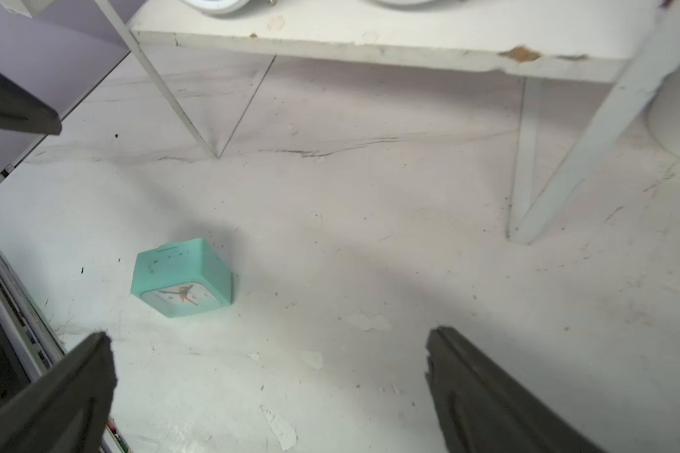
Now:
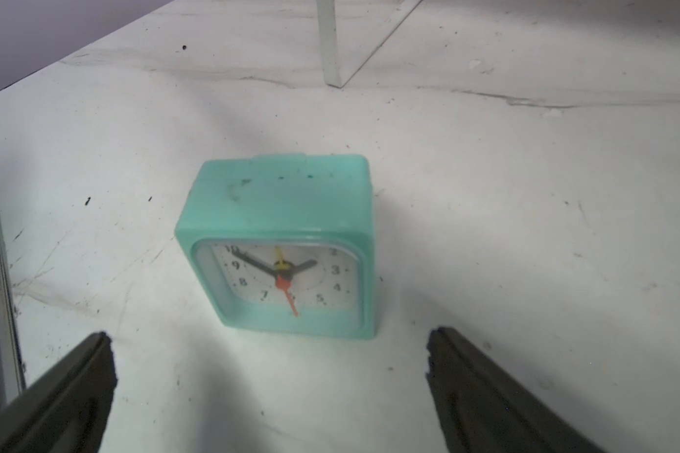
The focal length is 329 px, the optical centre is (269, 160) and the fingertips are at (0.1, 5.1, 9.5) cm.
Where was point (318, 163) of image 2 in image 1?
[183, 246]
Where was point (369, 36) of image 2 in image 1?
[234, 111]
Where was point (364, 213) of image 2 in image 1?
[201, 267]
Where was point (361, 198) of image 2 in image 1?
[199, 261]
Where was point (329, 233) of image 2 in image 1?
[188, 279]
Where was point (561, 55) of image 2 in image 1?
[332, 115]
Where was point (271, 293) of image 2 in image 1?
[183, 300]
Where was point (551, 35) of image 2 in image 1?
[332, 98]
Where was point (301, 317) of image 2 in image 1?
[199, 305]
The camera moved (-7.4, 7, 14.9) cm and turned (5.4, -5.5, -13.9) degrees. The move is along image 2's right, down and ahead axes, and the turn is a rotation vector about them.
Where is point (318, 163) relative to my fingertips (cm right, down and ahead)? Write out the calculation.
In image 1: (183, 246)
Lens distortion: small
Corrected for the turn = (183, 246) rotated by (-5.4, 5.5, 13.9) degrees = (192, 258)
Shift in x = 192 - 318 = -126 px
Pixels from centre = 192 - 269 = -77 px
Depth = (focal length × move right - pixels from centre × move ahead) / shift = (329 × (-7.4) - (-77) × 14.9) / (-126) = (-2434.6 - (-1147.3)) / (-126) = -1287.3 / (-126) = 10.2 cm
Right of the camera = (x - centre x) × depth / focal length = (318 - 269) × 10.2 / 329 = 1.5 cm
Down from the camera = (y - centre y) × depth / focal length = (163 - 160) × 10.2 / 329 = 0.1 cm
Offset = (right, down, depth) - fingertips = (1.5, 0.1, 10.2) - (0.1, 5.1, 9.5) = (1.4, -5.0, 0.7) cm
Between the fingers? no
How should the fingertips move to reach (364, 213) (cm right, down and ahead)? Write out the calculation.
In image 1: (201, 267)
Lens distortion: small
Corrected for the turn = (201, 267) rotated by (-5.4, 5.5, 13.9) degrees = (204, 284)
Shift in x = 204 - 364 = -160 px
Pixels from centre = 204 - 269 = -65 px
Depth = (focal length × move right - pixels from centre × move ahead) / shift = (329 × (-7.4) - (-65) × 14.9) / (-160) = (-2434.6 - (-968.5)) / (-160) = -1466.1 / (-160) = 9.2 cm
Right of the camera = (x - centre x) × depth / focal length = (364 - 269) × 9.2 / 329 = 2.7 cm
Down from the camera = (y - centre y) × depth / focal length = (213 - 160) × 9.2 / 329 = 1.5 cm
Offset = (right, down, depth) - fingertips = (2.7, 1.5, 9.2) - (0.1, 5.1, 9.5) = (2.6, -3.6, -0.3) cm
Between the fingers? no
